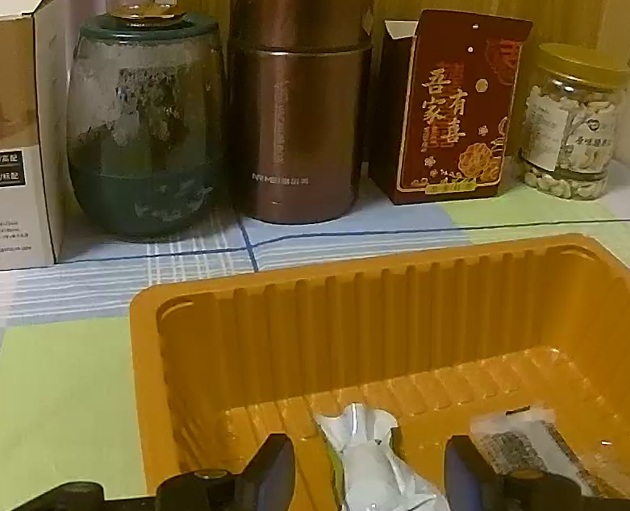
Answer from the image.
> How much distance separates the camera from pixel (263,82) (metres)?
0.430 metres, roughly.
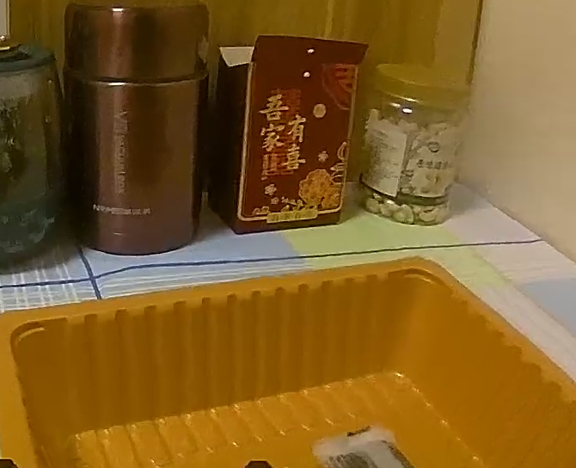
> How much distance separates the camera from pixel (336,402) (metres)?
0.364 metres, roughly.
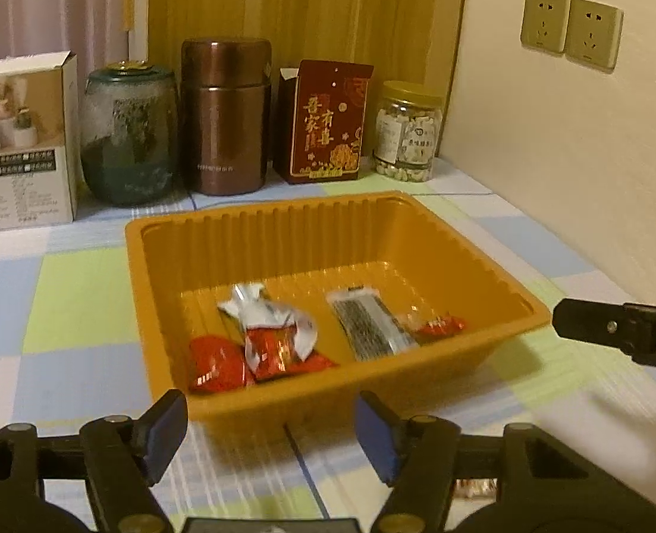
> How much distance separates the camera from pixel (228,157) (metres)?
0.517 metres, roughly.
